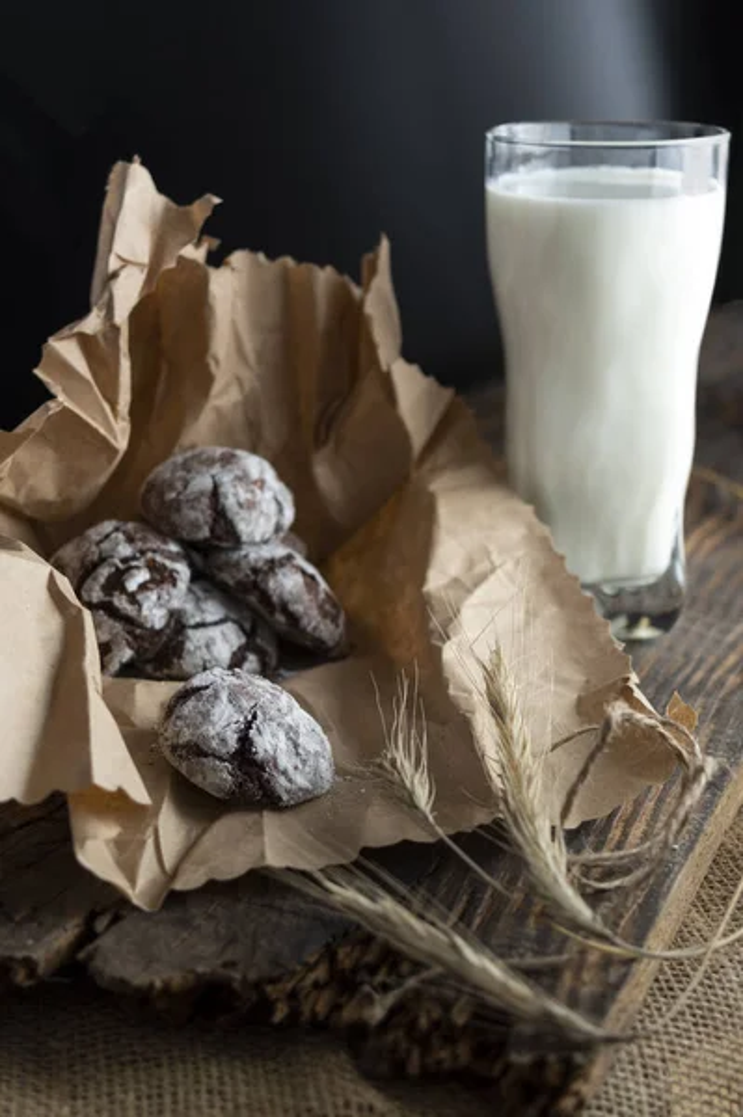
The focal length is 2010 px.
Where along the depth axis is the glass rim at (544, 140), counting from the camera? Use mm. 612
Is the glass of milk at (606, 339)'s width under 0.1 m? yep
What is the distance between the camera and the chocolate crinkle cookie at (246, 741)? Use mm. 505
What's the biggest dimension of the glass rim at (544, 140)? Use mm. 74
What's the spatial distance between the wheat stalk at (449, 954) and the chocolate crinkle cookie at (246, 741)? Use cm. 8.4
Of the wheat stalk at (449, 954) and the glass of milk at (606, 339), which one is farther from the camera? glass of milk
